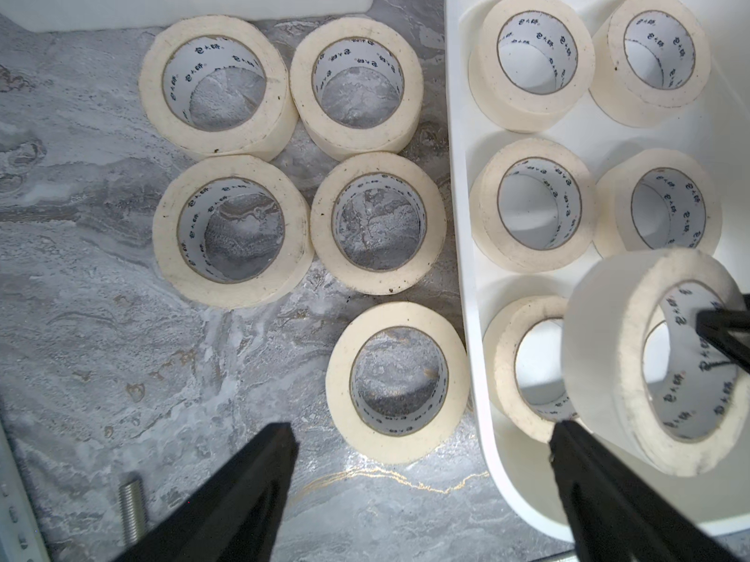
Question: gripper has to go right for the rolls @ (529, 204)? (yes/no)
Answer: yes

Question: the depth at the rolls @ (529, 204), in m?
Answer: 0.318 meters

